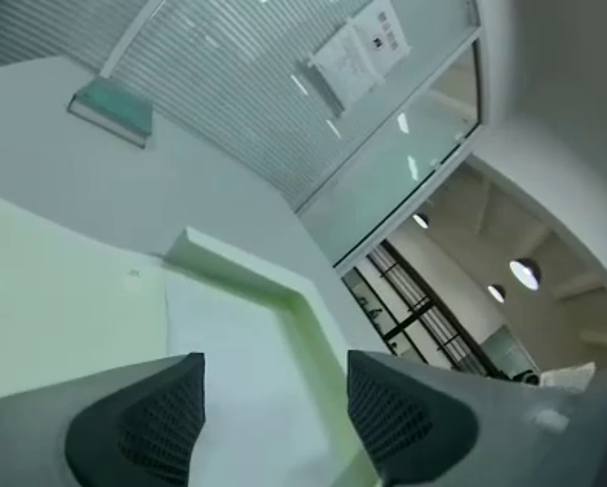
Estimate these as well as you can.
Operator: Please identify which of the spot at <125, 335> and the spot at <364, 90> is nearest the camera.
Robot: the spot at <125, 335>
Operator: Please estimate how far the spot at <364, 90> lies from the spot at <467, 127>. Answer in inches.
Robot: roughly 59.2 inches
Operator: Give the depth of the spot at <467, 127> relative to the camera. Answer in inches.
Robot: roughly 71.9 inches
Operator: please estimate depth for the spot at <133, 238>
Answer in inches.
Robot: roughly 9.7 inches
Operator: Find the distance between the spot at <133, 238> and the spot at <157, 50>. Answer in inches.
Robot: roughly 29.6 inches
